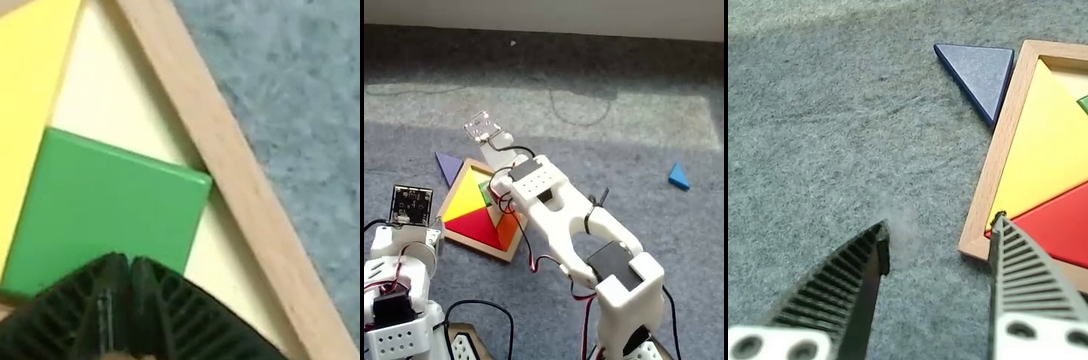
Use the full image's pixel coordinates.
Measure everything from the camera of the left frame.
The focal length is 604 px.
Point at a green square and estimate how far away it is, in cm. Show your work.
Location: (104, 211)
Endpoints: (22, 209), (187, 259)
Apparent span = √((187 − 22)² + (259 − 209)²) = 172 px
Actual span ≈ 3.5 cm
Distance from the camera = focal length × actual span / apparent span = 604 × 3.5 / 172 = 12.3 cm
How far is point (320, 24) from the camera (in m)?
0.132
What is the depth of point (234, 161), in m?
0.124
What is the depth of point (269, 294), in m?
0.131
